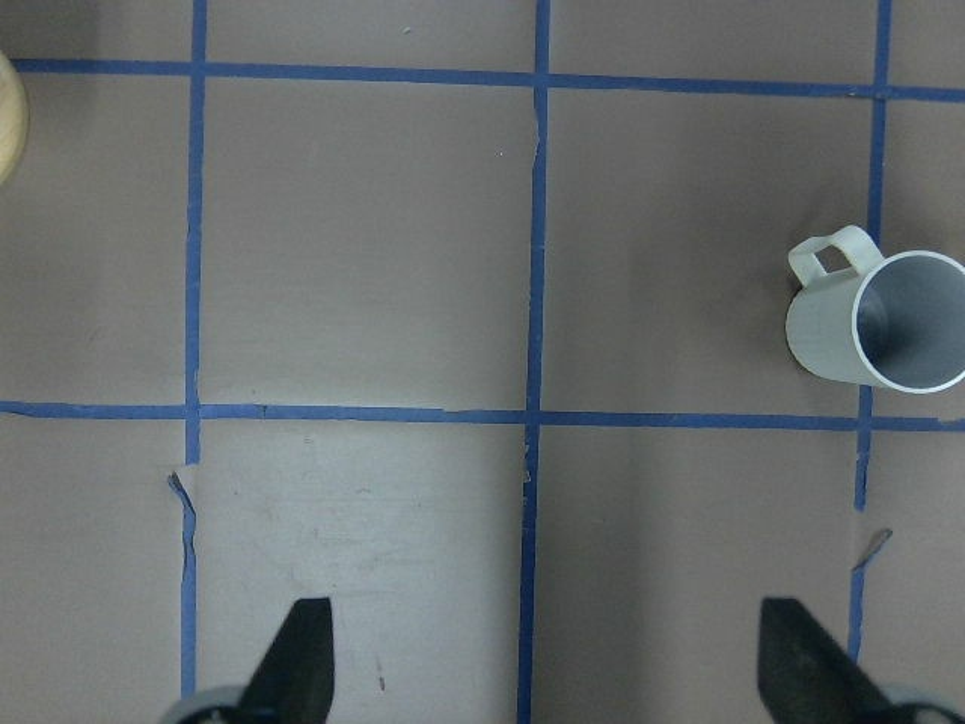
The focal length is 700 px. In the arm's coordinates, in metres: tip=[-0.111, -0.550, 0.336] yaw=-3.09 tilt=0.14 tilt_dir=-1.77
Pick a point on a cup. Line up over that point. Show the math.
Cup: at (879, 323)
Going straight down, the gripper lands at: (492, 454)
Error right in the picture ≈ 0.280 m
Error up in the picture ≈ 0.089 m
Picture right, in the arm's axes = (cos(yaw), sin(yaw)) = (cos(-3.09), sin(-3.09)) = (-0.999, -0.052)
Picture up, in the arm's axes = (-sin(yaw), cos(yaw)) = (0.052, -0.999)
Move = error right * picture right + error up * picture up = 0.280 * (-0.999, -0.052) + 0.089 * (0.052, -0.999) = (-0.275, -0.103) m
New position = tip + move = (-0.111, -0.550) + (-0.275, -0.103) = (-0.386, -0.653) m
Length of the move = sqrt((-0.275)^2 + (-0.103)^2) = 0.294 m
Already lined up (within 0.02 m)? 0.294 >= 0.02, so no
